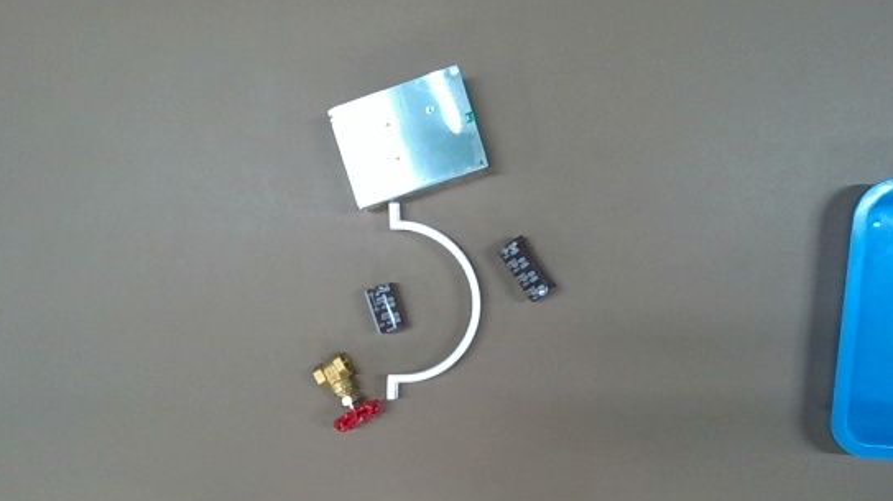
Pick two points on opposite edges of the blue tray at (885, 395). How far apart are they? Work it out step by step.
Real span ≈ 25.9 cm
Edges: (885, 181), (885, 457)
Apparent span = 457 - 181 = 276 px
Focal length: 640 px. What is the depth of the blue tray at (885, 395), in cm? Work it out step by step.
Distance from the camera = focal length × real span / apparent span = 640 × 25.9 / 276 = 60.1 cm
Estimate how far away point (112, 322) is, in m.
0.687
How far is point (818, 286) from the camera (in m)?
0.619
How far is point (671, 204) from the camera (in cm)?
62.2
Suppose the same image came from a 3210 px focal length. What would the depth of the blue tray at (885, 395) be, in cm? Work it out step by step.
Distance from the camera = focal length × real span / apparent span = 3210 × 25.9 / 276 = 301.2 cm
